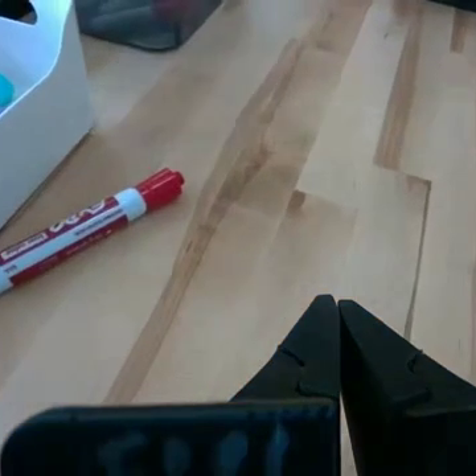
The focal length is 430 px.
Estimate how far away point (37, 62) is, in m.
0.27
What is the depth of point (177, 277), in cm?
23.1
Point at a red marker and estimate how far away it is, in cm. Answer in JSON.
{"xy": [41, 251], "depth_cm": 21.5}
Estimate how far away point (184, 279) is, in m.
0.23
